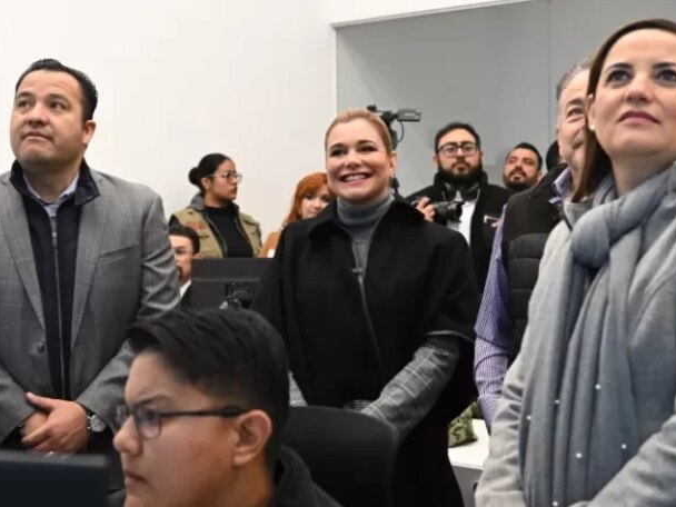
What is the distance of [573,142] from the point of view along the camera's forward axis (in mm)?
2176

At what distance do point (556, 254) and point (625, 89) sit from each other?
0.28m

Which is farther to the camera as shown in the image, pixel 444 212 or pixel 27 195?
pixel 444 212

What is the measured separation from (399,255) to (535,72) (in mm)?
6407

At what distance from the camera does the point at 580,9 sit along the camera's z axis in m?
8.34

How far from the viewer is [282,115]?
725 cm

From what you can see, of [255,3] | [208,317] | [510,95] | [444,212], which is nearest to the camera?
[208,317]

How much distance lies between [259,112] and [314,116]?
0.57 metres

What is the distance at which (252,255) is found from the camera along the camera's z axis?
6.12 meters

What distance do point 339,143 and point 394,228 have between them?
0.83 ft

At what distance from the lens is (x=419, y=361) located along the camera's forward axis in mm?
2462

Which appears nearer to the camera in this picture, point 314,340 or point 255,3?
point 314,340

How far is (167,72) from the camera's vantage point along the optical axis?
20.9 feet

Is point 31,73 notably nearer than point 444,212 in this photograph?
Yes

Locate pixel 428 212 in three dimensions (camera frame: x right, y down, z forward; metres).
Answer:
(0.37, -0.17, 4.26)

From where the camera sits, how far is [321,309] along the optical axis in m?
2.52

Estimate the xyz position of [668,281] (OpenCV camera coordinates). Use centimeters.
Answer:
(47, 4, 147)

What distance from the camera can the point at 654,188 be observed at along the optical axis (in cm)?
154

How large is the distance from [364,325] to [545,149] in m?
6.48

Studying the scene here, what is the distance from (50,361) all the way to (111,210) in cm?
38

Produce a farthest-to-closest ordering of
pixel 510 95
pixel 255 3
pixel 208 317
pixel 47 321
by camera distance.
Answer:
pixel 510 95 → pixel 255 3 → pixel 47 321 → pixel 208 317

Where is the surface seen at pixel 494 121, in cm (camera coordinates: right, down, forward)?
(129, -109, 855)

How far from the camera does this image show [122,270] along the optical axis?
7.86ft
